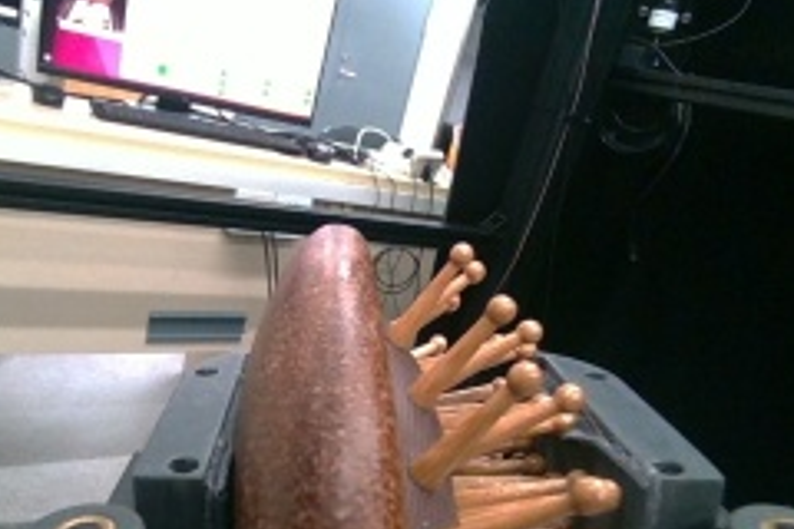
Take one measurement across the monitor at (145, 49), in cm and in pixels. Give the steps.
Real size: about 60.7 cm
Edges: (38, 49), (325, 49)
Size in pixels = 325 - 38 = 287 px
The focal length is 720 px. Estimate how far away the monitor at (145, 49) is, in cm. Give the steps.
Depth = focal length * real size / size in pixels = 720 * 60.7 / 287 = 152.3 cm
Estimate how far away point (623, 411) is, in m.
0.096
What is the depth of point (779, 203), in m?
1.103
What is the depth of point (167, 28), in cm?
146.0
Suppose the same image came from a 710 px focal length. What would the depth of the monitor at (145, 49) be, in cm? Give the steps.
Depth = focal length * real size / size in pixels = 710 * 60.7 / 287 = 150.2 cm
